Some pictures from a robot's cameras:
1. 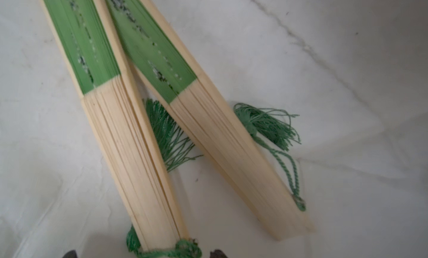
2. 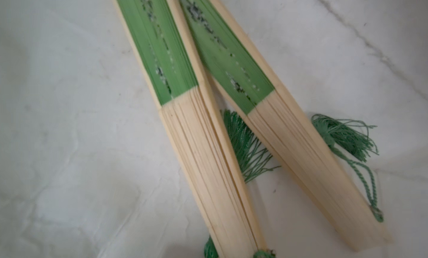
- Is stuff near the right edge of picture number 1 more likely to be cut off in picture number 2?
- Yes
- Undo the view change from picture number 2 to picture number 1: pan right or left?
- Left
